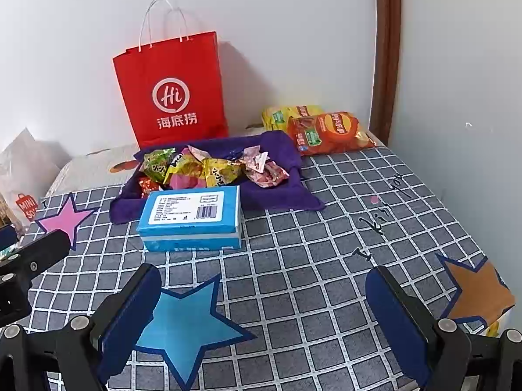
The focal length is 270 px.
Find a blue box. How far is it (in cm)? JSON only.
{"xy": [201, 218], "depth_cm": 38.3}
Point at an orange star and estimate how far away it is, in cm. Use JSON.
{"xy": [481, 297], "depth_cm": 28.5}
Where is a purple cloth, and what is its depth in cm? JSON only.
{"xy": [291, 194], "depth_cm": 45.9}
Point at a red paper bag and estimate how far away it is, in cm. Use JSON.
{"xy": [169, 81], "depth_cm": 52.7}
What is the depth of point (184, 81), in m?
0.534
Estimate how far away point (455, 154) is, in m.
0.528
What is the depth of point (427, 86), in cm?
56.7
